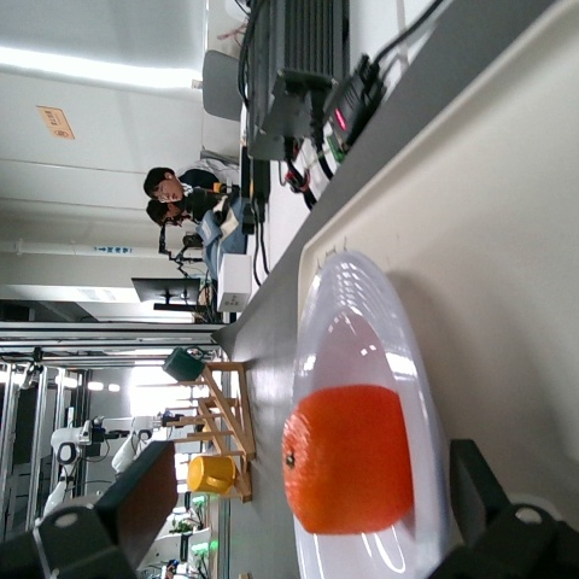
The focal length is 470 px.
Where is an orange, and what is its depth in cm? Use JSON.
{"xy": [345, 440], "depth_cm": 20.1}
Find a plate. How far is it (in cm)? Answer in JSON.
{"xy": [355, 337], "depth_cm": 28.7}
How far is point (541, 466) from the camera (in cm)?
14.5
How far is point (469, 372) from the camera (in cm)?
18.6
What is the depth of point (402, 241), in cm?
25.0
